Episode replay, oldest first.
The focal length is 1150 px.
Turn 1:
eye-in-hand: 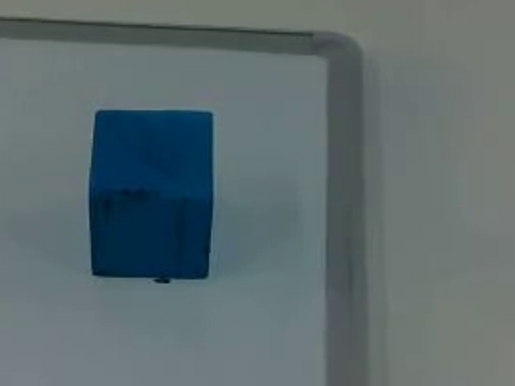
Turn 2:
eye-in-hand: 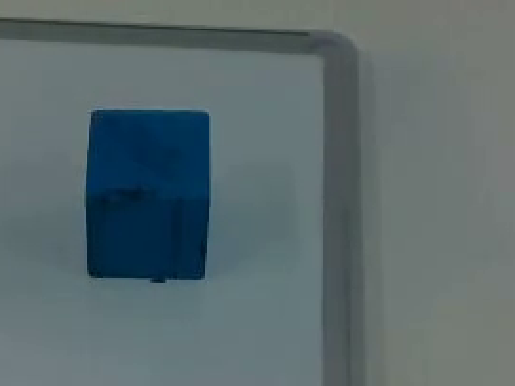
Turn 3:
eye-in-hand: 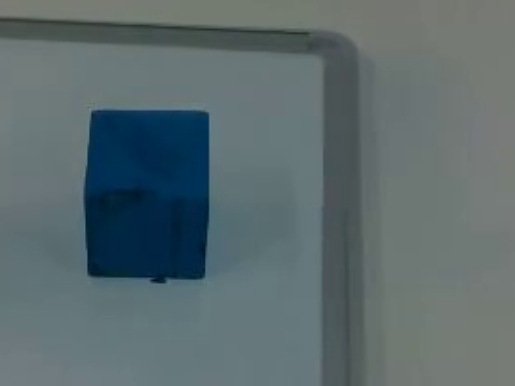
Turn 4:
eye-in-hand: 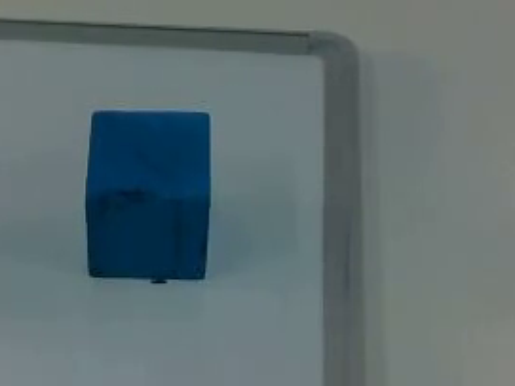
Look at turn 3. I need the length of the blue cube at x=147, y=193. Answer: Around 6.9cm long.
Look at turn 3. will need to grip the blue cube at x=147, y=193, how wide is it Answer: About 4.8cm across.
